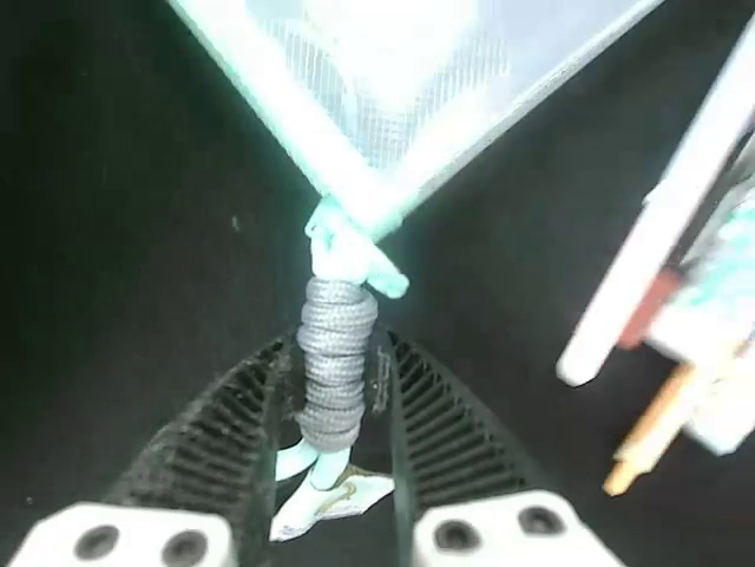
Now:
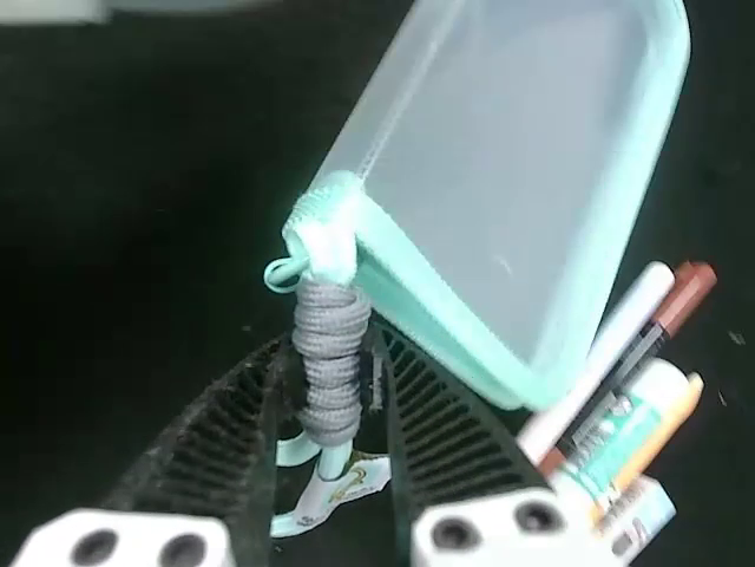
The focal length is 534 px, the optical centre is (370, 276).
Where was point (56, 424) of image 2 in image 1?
[81, 388]
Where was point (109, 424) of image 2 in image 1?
[132, 376]
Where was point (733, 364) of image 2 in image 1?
out of view
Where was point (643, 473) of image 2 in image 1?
out of view
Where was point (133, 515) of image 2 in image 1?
on the gripper
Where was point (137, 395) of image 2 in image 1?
[149, 340]
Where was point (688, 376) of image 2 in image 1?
out of view
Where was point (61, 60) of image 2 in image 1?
out of view
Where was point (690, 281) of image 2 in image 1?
out of view
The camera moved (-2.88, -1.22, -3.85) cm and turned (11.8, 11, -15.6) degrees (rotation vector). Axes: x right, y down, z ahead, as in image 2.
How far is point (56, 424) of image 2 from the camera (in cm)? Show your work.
Same point in image 1: (81, 388)
Lens distortion: small
Corrected for the turn = (81, 388) rotated by (-11.8, -11, 15.6) degrees = (-132, 417)
Parallax in x = -132 - 56 = -188 px
Pixels from centre = -132 - 370 = -502 px
Depth = (focal length * move right - pixels from centre * move ahead) / parallax = (534 * (-2.88) - (-502) * (-3.85)) / (-188) = (-1537.92 - 1932.7) / (-188) = -3470.62 / (-188) = 18.5 cm
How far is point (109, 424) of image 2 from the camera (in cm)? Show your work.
Same point in image 1: (132, 376)
Lens distortion: small
Corrected for the turn = (132, 376) rotated by (-11.8, -11, 15.6) degrees = (-60, 417)
Parallax in x = -60 - 109 = -169 px
Pixels from centre = -60 - 370 = -430 px
Depth = (focal length * move right - pixels from centre * move ahead) / parallax = (534 * (-2.88) - (-430) * (-3.85)) / (-169) = (-1537.92 - 1655.5) / (-169) = -3193.42 / (-169) = 18.9 cm
